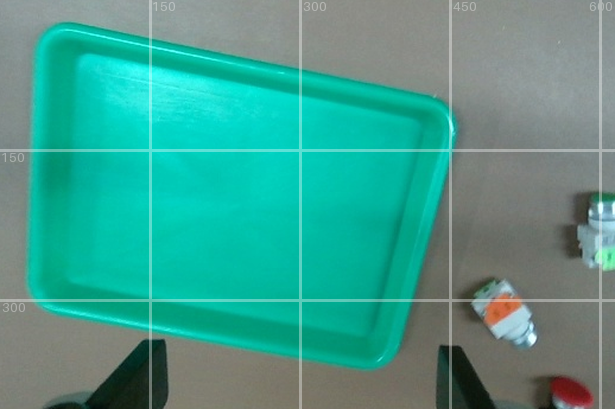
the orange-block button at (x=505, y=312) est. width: 4 centimeters.
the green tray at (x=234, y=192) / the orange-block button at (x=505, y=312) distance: 26 centimeters.
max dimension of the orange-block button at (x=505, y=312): 7 centimeters.
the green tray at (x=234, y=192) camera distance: 41 centimeters.
